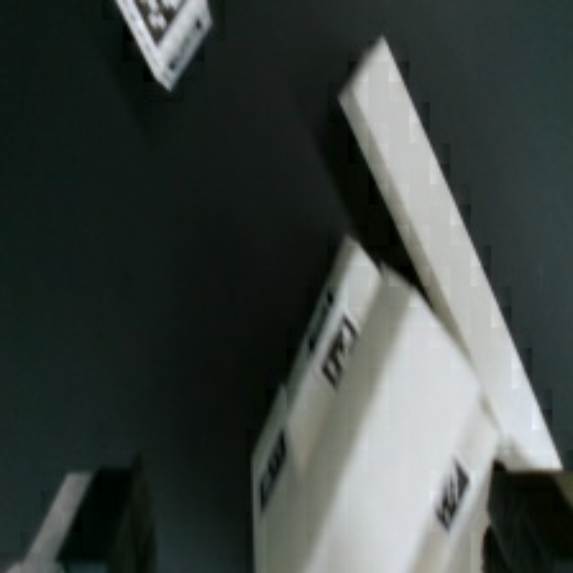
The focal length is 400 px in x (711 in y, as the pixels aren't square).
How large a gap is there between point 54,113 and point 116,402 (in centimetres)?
9.2

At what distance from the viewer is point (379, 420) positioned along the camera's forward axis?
137 millimetres

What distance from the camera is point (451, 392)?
139 millimetres

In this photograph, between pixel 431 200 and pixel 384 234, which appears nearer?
pixel 431 200

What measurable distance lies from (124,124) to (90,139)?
17 millimetres

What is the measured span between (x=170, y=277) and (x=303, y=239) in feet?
0.246

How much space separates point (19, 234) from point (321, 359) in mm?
161

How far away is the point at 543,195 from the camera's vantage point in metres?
0.242

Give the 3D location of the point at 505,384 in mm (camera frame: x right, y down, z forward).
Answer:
(115, 31, 217)

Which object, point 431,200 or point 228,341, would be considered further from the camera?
point 228,341

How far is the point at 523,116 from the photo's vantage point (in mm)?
236

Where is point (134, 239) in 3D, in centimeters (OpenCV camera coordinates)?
(-8.4, -1.3, 21.9)

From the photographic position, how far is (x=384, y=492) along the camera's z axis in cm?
14.0

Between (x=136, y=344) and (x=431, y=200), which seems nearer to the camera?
(x=431, y=200)

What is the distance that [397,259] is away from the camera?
23.7cm

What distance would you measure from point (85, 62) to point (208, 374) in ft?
0.367

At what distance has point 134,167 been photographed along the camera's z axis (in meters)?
0.215

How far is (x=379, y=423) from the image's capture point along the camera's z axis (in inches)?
5.42

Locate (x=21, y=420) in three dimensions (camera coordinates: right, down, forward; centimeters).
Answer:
(-14.7, 4.3, 22.1)

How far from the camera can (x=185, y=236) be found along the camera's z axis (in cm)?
22.2

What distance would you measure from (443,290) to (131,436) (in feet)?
0.581
